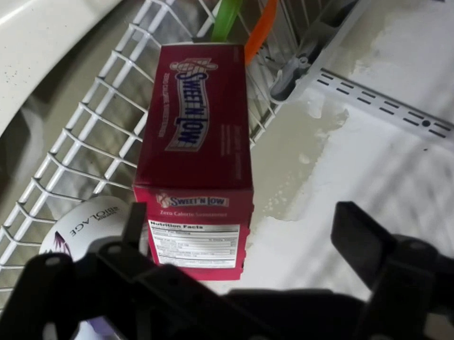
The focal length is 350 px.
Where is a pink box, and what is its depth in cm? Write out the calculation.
Position in the image: (197, 141)
Edges: (138, 161), (250, 161)
Size in pixels = 250 − 138 = 112 px
Actual size ≈ 6.4 cm
Distance from the camera = focal length × actual size ÷ size in pixels = 350 × 6.4 ÷ 112 = 20.0 cm
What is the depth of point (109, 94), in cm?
27.2
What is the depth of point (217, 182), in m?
0.185
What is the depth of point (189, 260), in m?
0.239
